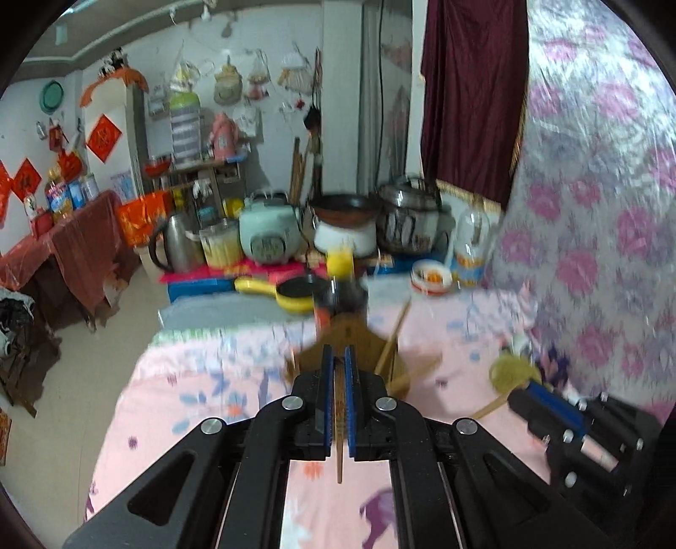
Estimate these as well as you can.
In terms of distance from the camera, does point column 358, row 333 exceed point column 197, row 365?
No
What distance separates point column 289, row 332 from the camera in cm?
58.0
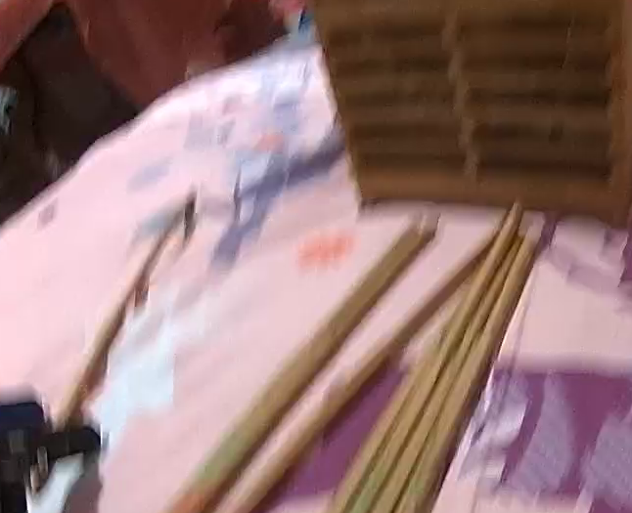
In terms of distance from the camera, does point column 592, row 391 exceed point column 148, row 358?
No
What distance separates point column 42, row 174 from the camera in cm?
217.1
